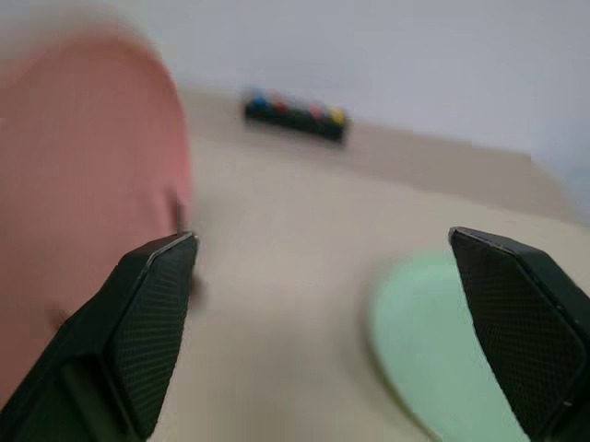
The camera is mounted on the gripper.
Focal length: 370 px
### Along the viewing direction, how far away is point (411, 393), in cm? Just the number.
22.5

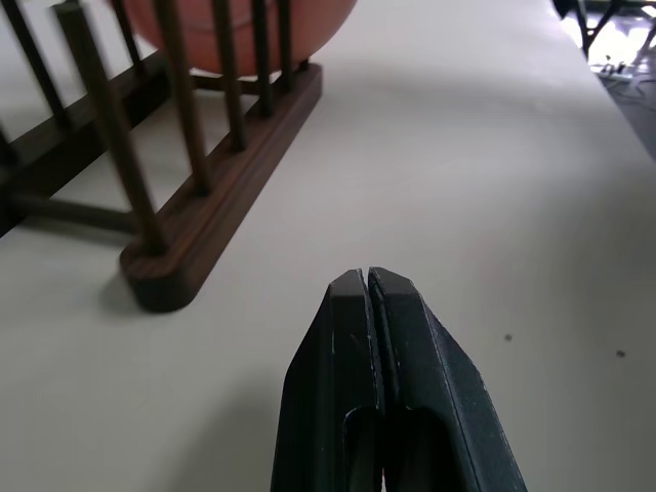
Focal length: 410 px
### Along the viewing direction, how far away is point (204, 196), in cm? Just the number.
16.9

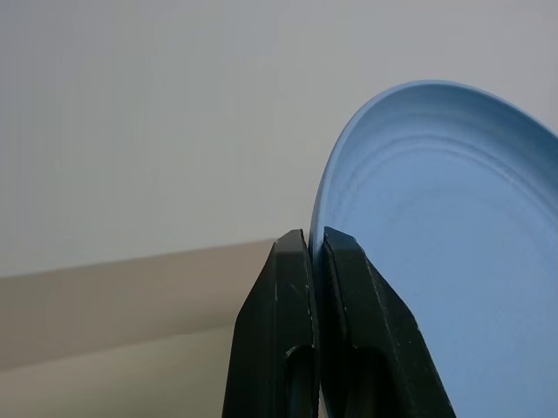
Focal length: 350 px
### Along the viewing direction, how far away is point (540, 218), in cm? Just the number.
17.1

